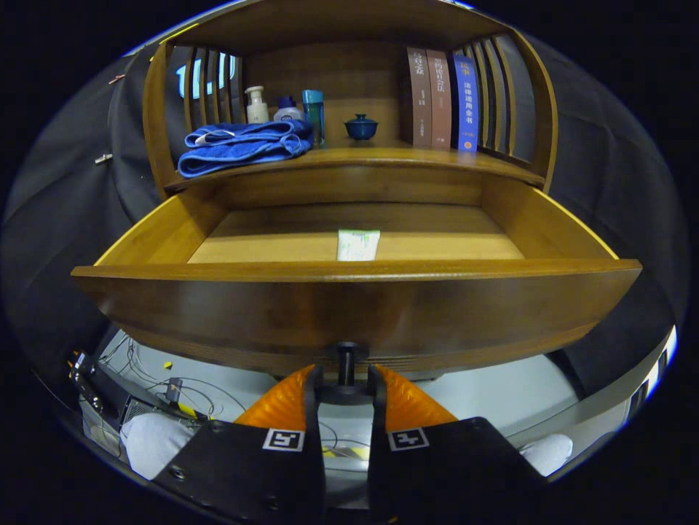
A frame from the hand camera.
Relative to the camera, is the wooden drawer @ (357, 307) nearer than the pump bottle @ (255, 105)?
yes

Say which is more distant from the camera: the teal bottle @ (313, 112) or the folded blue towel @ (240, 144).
the teal bottle

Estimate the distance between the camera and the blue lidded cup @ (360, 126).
15.5 inches

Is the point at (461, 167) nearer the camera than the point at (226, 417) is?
yes

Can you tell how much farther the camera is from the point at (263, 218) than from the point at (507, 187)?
3.5 inches

